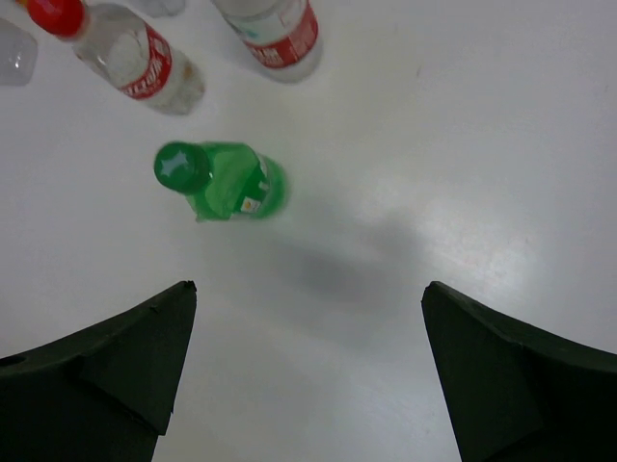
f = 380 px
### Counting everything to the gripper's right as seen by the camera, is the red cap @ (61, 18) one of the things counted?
No

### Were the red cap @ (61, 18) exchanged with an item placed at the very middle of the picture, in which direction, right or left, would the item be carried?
Left

